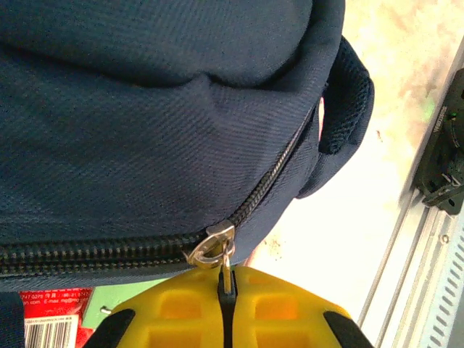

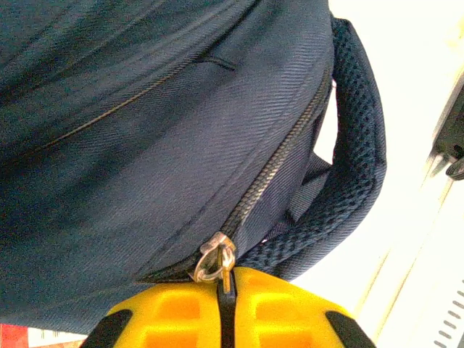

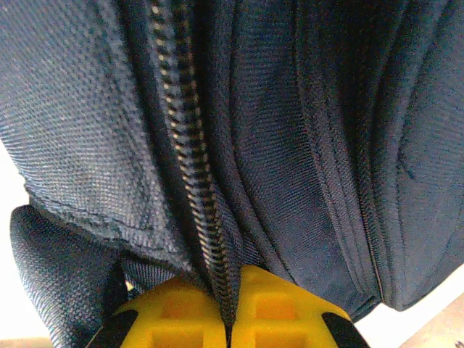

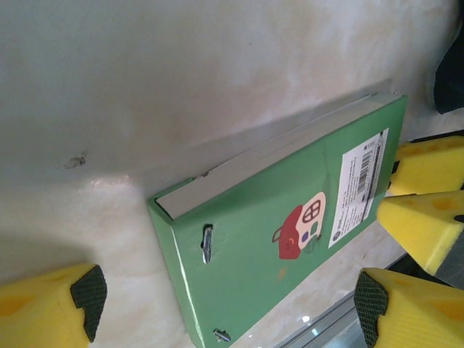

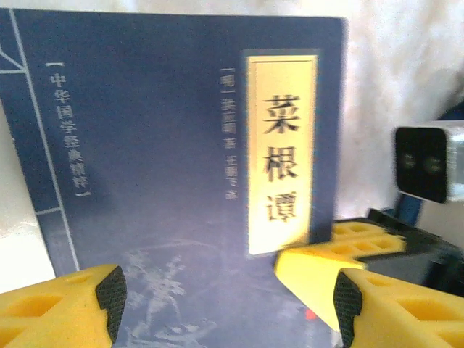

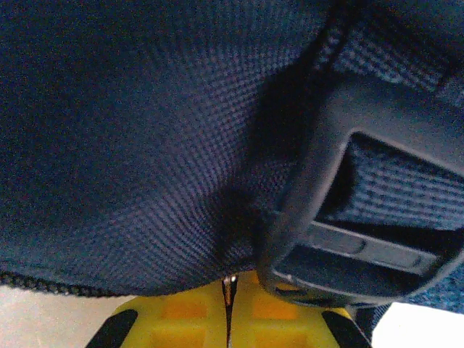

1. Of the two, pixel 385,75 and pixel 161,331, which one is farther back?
Pixel 161,331.
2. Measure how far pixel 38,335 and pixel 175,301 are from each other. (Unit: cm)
About 4.9 cm.
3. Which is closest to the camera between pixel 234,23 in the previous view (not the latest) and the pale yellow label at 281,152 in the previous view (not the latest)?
Pixel 234,23 in the previous view (not the latest).
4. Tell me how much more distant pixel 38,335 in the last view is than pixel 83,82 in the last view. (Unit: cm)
About 5.1 cm.
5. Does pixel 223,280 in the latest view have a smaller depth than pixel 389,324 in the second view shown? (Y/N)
Y.
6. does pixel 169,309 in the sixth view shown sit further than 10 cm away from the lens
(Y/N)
N.
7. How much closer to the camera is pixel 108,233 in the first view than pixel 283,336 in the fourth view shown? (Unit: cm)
14.8 cm.
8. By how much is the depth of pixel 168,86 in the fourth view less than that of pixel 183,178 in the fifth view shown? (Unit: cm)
3.5 cm.
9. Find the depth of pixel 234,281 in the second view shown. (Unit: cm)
About 7.8 cm.
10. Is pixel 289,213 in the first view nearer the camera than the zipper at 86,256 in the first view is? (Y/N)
N.
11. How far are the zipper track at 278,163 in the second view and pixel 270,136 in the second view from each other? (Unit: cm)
About 1.0 cm.
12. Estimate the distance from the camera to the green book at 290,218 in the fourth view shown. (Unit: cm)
About 12.4 cm.
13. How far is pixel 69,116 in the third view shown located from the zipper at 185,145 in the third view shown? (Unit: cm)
About 2.1 cm.
